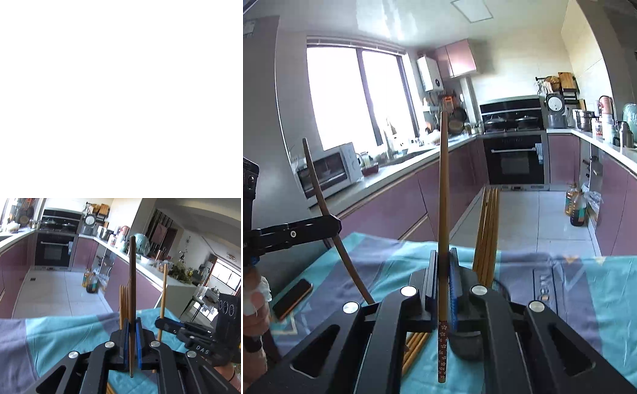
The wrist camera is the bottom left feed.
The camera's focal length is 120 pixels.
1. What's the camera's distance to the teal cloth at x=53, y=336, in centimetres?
27.9 cm
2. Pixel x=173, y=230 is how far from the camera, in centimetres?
367.3 cm
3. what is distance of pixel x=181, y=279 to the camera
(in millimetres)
1029 mm
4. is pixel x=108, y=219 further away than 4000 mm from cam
no
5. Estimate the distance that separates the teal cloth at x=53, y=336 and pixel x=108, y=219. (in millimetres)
2836 mm
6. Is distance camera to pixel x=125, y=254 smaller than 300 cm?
yes
